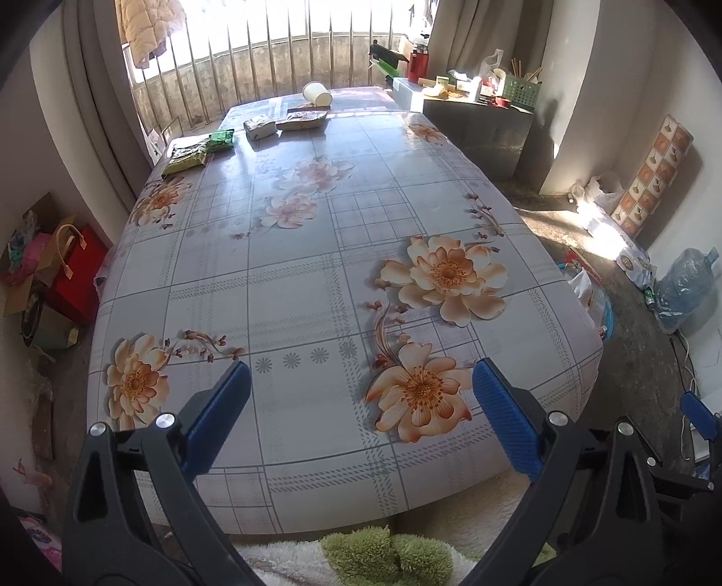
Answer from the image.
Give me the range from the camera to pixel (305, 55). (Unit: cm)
149.3 cm
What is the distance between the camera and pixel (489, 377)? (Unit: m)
0.096 m
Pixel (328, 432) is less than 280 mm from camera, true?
yes
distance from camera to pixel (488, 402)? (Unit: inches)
3.7 in
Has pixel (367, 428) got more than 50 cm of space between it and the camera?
no
